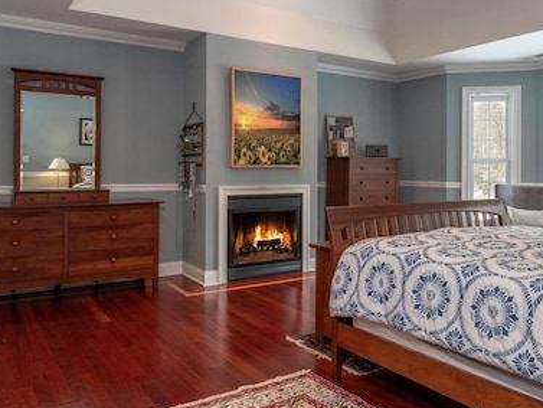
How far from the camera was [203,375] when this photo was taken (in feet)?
9.81

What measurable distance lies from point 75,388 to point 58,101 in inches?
116

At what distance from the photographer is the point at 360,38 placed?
19.5 feet

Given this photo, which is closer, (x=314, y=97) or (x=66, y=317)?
(x=66, y=317)

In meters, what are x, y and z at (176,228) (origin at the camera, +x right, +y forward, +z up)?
(-1.00, 5.61, -0.25)

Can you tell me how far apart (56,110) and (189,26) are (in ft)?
4.76

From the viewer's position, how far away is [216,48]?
503 centimetres

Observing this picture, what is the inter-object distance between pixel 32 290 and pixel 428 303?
390cm

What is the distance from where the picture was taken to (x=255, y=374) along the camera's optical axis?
9.80 ft

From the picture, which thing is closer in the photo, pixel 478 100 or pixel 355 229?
pixel 355 229

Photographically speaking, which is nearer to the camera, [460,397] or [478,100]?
[460,397]

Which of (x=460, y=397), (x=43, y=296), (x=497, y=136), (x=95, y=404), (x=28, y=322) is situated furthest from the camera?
(x=497, y=136)

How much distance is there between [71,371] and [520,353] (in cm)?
242

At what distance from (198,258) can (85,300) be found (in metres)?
1.12

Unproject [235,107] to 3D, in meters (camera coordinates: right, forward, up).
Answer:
(-0.35, 5.12, 0.97)

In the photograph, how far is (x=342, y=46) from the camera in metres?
5.78

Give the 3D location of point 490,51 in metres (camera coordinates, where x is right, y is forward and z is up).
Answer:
(2.45, 5.45, 1.71)

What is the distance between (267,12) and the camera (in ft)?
17.4

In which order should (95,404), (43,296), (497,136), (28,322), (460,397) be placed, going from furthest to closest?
(497,136)
(43,296)
(28,322)
(95,404)
(460,397)

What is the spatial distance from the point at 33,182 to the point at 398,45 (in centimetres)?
433

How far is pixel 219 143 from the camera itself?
16.8 ft

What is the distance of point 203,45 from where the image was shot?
198 inches

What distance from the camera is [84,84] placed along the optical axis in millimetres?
4992
